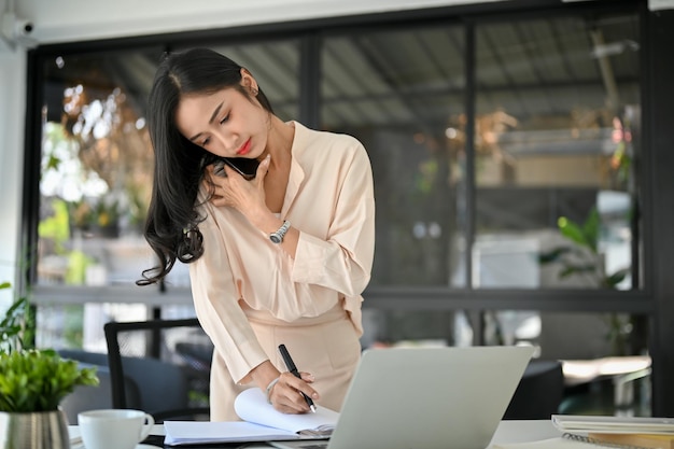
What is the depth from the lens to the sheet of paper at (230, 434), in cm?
148.2
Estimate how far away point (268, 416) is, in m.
1.59
